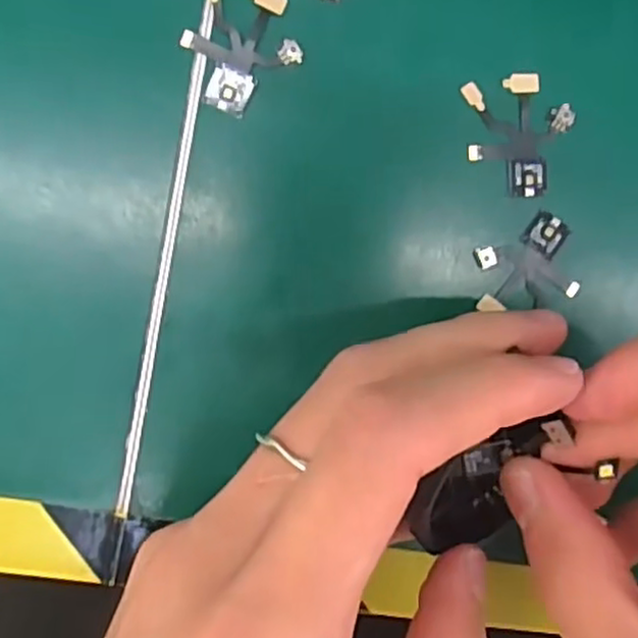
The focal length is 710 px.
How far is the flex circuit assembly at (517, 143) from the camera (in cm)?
20.6
